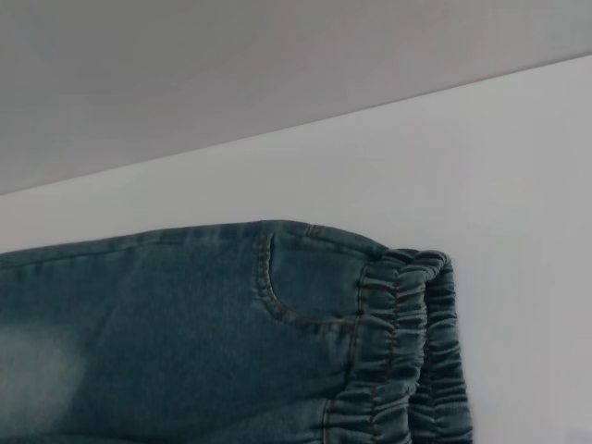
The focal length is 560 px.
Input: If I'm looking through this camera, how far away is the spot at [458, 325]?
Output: Approx. 327 mm.
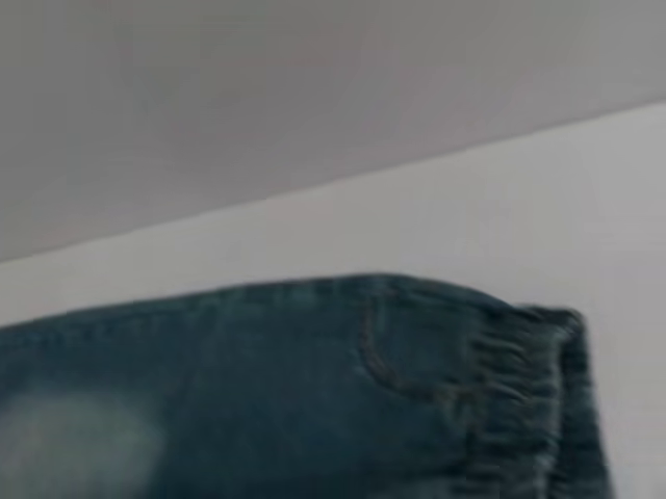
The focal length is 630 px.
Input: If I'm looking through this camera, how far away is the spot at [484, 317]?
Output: Approx. 357 mm.
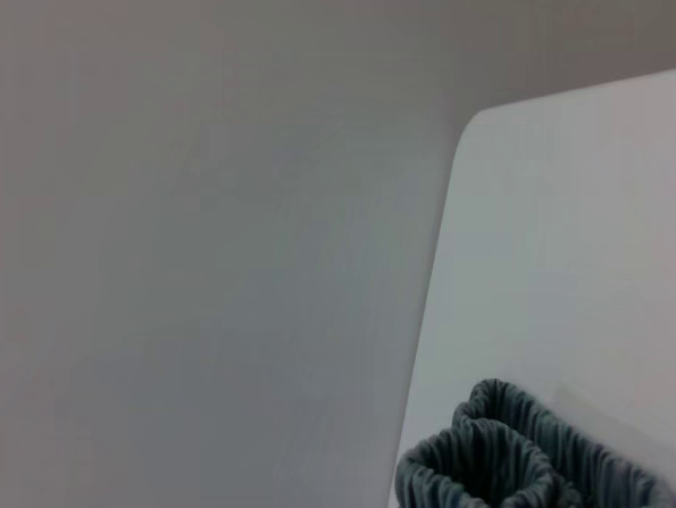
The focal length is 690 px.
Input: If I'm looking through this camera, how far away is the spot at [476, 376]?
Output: Approx. 370 mm.
